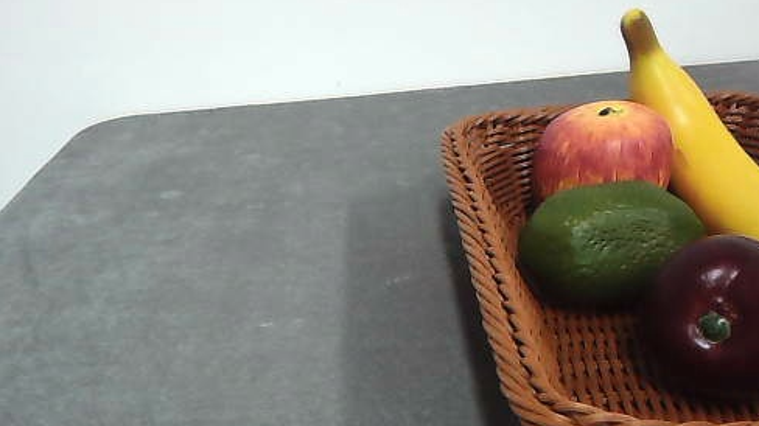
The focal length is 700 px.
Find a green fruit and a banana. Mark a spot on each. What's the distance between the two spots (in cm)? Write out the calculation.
Green fruit: pixel (596, 243), depth ≈ 30.8 cm
Banana: pixel (734, 196), depth ≈ 34.0 cm
Difference in the image plane ≈ 8.3 cm
Depth difference = 34.0 - 30.8 = 3.2 cm
Straight-line distance = √(difference in the image plane² + depth difference²) = √(8.3² + 3.2²) = 8.9 cm
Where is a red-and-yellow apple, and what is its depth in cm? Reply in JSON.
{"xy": [602, 142], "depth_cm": 35.3}
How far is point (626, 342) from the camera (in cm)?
31.1
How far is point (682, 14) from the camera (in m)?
0.65
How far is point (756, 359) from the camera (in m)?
0.25
